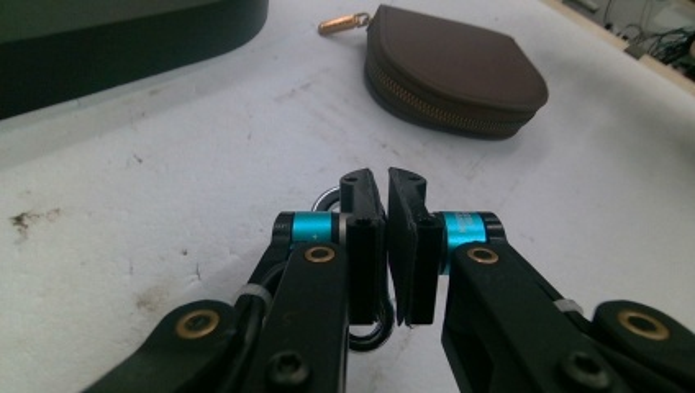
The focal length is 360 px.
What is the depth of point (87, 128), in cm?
14.3
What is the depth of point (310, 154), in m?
0.168
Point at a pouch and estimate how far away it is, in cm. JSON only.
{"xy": [454, 79], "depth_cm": 19.0}
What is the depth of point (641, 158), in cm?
25.4
